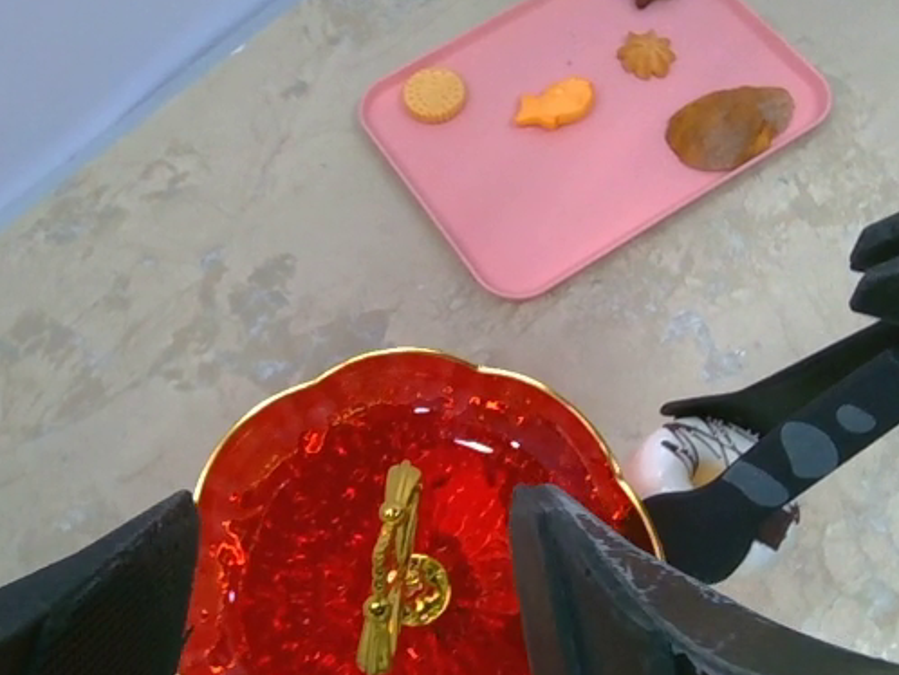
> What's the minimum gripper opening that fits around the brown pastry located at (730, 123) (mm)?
~55 mm.
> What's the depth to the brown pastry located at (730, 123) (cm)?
~55.2 cm.
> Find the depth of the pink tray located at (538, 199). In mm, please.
~567 mm.
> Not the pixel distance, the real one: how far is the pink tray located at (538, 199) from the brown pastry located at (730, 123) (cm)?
~14.5 cm.
